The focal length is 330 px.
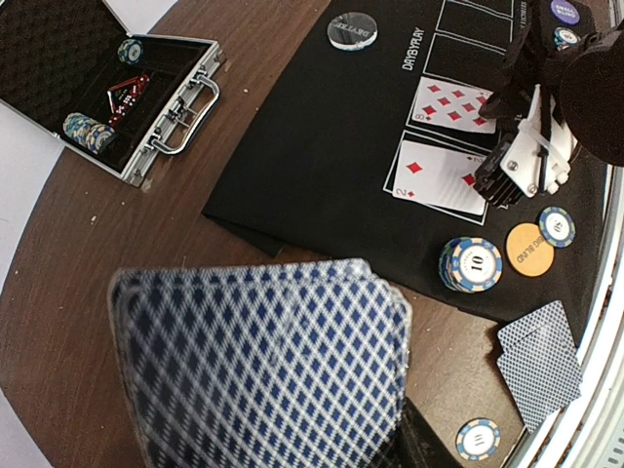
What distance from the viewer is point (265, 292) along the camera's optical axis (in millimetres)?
60

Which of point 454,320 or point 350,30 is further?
point 350,30

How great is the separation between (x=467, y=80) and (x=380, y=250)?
215 mm

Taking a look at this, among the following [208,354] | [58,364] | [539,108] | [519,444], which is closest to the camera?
[208,354]

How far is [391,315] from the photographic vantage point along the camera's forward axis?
7.2cm

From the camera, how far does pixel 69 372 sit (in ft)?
1.01

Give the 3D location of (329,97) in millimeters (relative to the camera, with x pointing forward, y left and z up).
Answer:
(322, -8, 154)

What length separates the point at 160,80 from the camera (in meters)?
0.37

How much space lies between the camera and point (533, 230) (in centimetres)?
25.3

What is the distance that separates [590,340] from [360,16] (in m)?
0.43

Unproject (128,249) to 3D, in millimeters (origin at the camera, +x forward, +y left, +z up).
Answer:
(329, 220, -6)

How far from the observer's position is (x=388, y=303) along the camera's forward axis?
72mm

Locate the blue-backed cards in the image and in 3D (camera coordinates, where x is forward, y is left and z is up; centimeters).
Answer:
(263, 370), at (5.8, 1.1, -2.4)

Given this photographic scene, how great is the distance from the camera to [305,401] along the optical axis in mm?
61

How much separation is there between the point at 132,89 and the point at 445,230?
435mm

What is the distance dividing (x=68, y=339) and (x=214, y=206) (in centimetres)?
27.2

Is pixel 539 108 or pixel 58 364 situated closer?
pixel 539 108

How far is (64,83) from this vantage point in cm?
34.2
